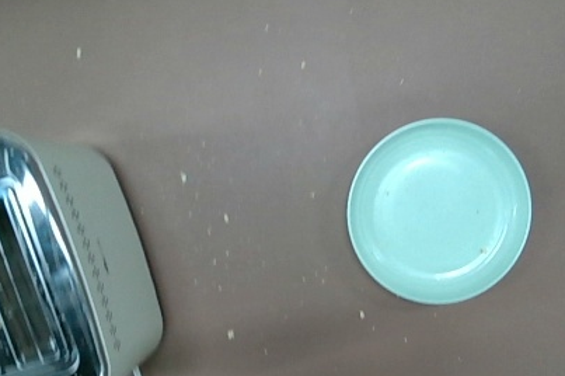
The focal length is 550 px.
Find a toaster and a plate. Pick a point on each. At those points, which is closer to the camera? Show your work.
Toaster: at (11, 263), depth ≈ 44.8 cm
Plate: at (439, 204), depth ≈ 59.9 cm
Compare the depths: 44.8 < 59.9
Answer: toaster
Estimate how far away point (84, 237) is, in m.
0.469
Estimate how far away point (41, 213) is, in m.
0.429
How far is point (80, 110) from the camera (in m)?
0.600
